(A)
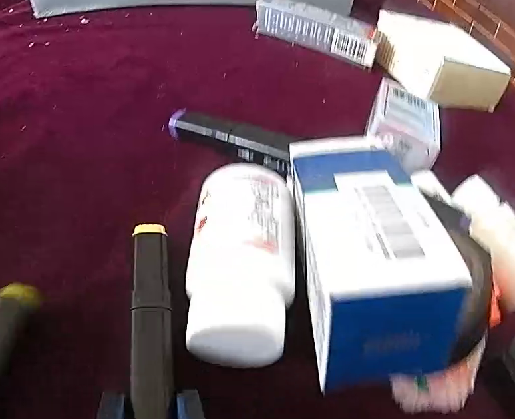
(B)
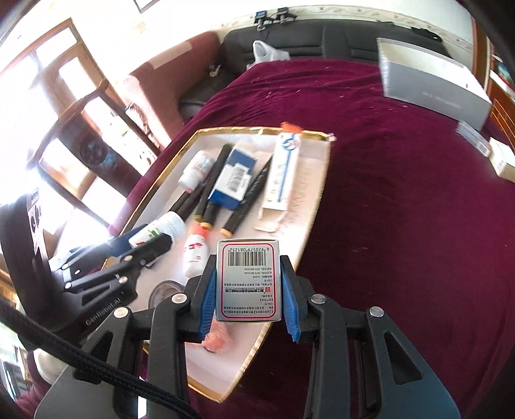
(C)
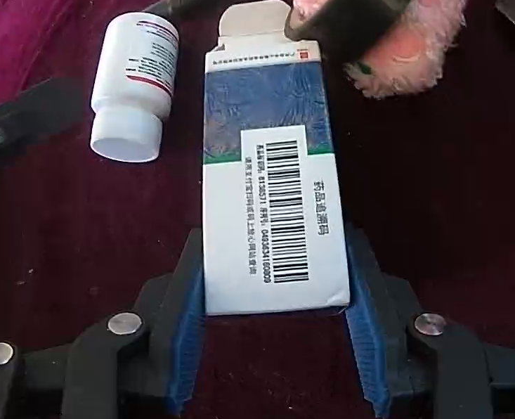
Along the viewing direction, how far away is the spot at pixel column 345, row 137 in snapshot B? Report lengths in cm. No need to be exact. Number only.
27
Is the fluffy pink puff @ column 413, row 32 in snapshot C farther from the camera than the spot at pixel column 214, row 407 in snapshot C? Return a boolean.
False
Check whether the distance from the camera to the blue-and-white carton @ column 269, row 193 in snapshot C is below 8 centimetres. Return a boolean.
False
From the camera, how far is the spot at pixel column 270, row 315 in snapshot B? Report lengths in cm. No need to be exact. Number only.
9
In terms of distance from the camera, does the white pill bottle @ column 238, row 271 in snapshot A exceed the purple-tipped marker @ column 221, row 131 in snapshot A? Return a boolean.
False
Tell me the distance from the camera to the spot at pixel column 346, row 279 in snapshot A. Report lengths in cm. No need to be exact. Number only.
9
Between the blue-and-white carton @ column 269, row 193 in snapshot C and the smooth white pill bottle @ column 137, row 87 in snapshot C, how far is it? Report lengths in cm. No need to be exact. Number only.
9
